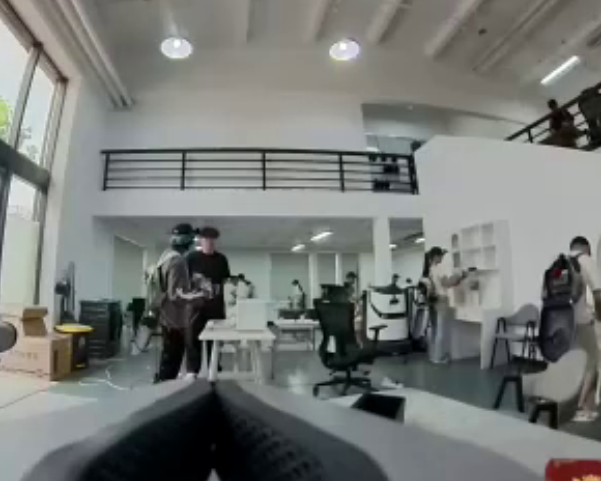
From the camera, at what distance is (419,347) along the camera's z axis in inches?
202.00

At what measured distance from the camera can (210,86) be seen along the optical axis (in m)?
5.71

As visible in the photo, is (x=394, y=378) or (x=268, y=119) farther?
(x=268, y=119)

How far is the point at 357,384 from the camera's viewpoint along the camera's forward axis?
10.627 feet

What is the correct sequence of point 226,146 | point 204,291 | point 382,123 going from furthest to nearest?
point 382,123, point 226,146, point 204,291

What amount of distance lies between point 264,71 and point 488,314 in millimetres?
5817

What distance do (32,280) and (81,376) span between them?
65.51 inches

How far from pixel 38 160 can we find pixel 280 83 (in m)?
4.83

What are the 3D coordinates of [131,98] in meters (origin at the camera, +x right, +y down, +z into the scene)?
(-3.268, -2.890, 5.257)

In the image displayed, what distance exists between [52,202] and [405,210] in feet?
20.23

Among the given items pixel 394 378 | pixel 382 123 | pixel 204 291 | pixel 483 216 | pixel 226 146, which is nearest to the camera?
pixel 204 291

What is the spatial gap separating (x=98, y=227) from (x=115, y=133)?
75.00 inches

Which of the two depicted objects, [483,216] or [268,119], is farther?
[268,119]

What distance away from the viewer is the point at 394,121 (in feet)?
26.59

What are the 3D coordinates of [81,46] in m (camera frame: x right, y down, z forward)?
(-3.325, -3.158, 3.637)

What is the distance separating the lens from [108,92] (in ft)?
15.98

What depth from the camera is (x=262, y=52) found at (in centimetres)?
604.7

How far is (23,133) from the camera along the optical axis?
3.07 m

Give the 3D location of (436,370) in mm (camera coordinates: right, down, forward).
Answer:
(1817, 1666, 3988)

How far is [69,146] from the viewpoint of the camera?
3751mm

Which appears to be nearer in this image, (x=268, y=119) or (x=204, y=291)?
(x=204, y=291)

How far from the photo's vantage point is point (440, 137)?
5.48m

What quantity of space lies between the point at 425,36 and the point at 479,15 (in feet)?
4.16
